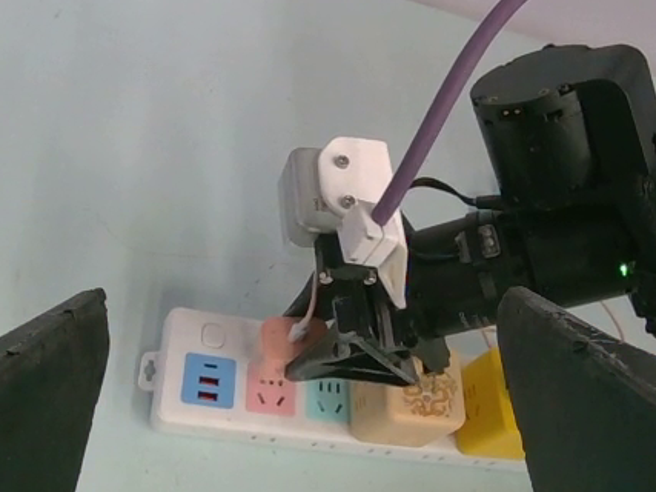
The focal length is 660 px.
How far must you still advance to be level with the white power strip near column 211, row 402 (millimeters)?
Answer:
~105 millimeters
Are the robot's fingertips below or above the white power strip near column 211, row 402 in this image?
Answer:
above
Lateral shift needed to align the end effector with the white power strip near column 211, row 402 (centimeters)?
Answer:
left by 6.1 centimeters
